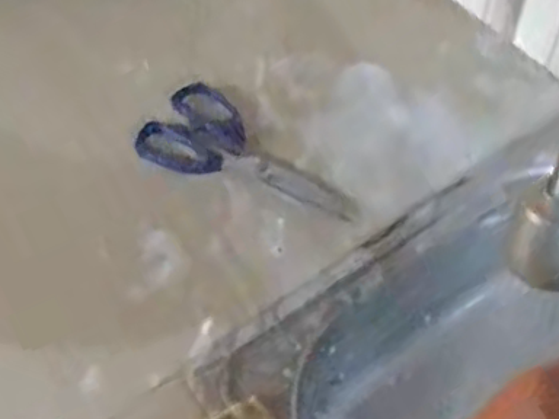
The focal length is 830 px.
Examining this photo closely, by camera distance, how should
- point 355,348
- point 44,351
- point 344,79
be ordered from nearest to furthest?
point 44,351 → point 355,348 → point 344,79

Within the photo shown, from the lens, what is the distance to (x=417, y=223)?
0.655 meters

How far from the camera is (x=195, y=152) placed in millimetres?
688

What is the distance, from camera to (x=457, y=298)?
2.442ft

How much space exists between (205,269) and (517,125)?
0.286 m

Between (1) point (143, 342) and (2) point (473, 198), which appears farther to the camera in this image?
(2) point (473, 198)

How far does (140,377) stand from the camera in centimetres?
58.9

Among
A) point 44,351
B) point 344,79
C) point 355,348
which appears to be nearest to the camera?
point 44,351

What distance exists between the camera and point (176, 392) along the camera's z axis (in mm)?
584

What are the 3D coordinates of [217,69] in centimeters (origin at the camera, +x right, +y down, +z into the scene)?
(-5.5, -12.4, 72.9)

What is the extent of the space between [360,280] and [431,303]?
116mm

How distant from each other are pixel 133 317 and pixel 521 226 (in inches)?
12.08

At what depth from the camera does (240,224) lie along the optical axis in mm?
652

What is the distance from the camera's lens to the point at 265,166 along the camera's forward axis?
0.680 meters

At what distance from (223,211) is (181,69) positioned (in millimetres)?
149

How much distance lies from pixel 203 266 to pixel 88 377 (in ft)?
0.393

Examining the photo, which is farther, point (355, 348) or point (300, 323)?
point (355, 348)

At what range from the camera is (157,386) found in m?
0.586

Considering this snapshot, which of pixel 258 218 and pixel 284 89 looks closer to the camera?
pixel 258 218

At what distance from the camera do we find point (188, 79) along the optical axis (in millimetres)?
724

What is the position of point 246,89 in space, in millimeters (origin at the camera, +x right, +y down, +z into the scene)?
(-29, -105, 725)

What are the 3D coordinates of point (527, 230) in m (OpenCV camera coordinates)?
(0.129, 0.011, 0.433)

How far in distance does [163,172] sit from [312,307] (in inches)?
6.75
